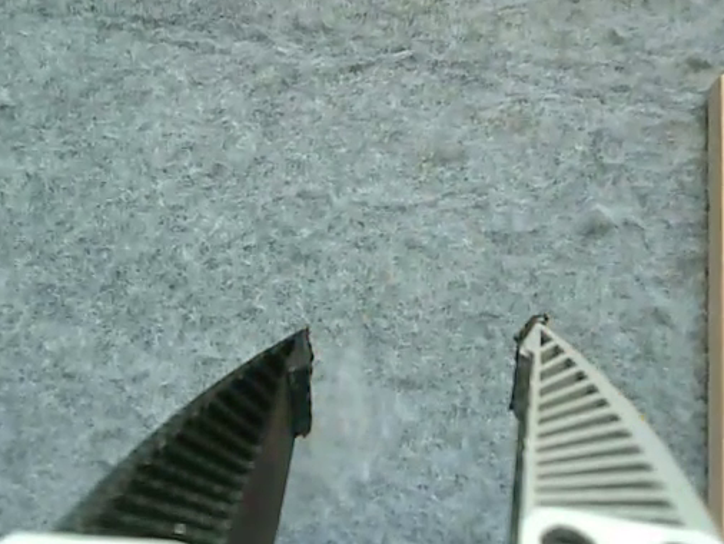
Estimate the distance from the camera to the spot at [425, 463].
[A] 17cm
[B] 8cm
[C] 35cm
[A] 17cm
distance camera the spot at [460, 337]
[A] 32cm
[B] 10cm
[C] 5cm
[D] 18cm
[D] 18cm
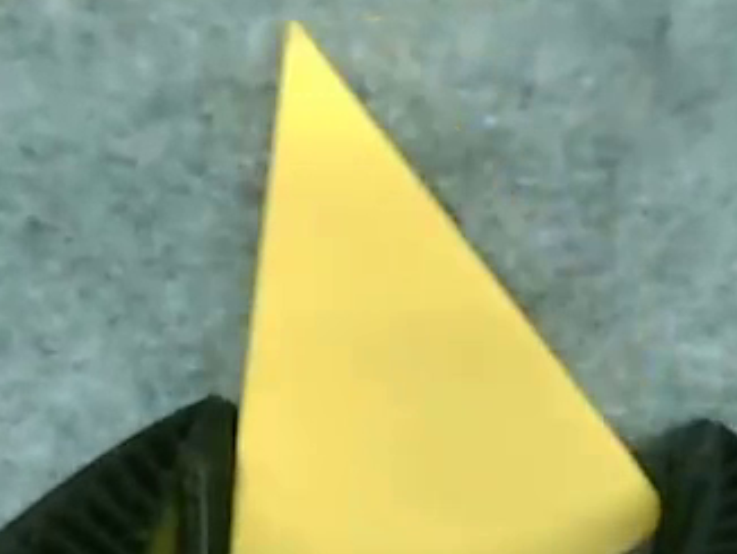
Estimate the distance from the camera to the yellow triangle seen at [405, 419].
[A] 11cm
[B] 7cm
[A] 11cm
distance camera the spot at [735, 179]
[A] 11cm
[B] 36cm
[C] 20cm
[A] 11cm
